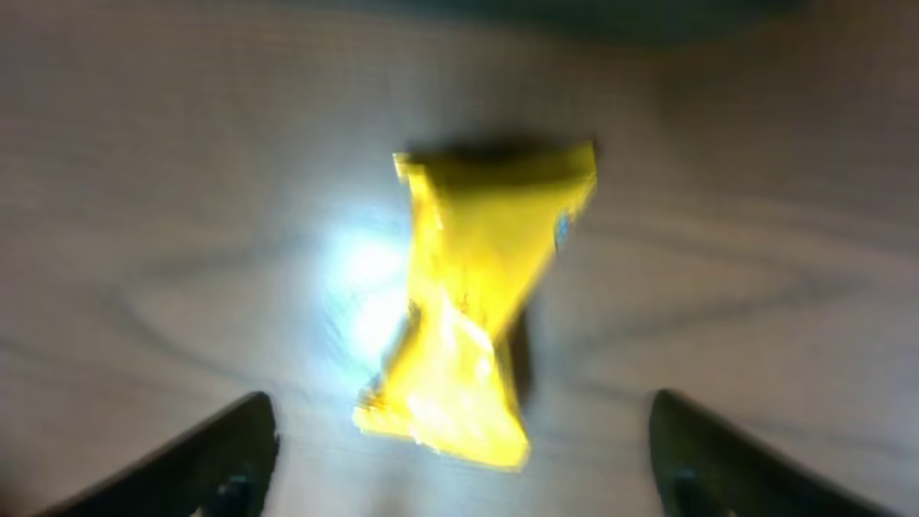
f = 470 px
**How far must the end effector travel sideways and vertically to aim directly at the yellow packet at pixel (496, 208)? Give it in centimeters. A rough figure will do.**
right: 1 cm / up: 3 cm

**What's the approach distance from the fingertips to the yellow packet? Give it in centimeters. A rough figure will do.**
approx. 6 cm

